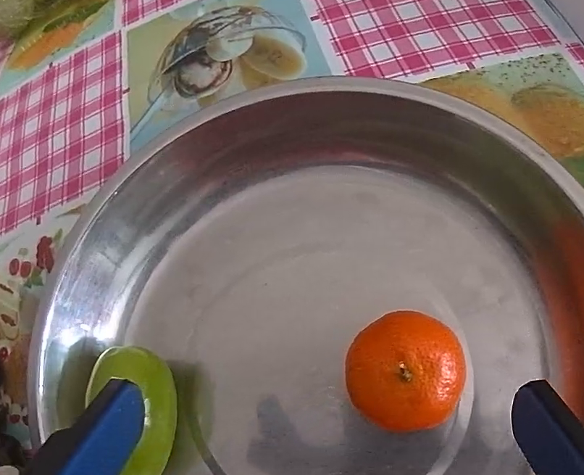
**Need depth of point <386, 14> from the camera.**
0.224m.

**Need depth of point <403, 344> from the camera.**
0.129m.

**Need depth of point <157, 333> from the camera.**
0.185m.

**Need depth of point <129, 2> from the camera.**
0.280m.

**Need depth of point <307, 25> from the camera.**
0.232m.

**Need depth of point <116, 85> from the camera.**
0.250m.

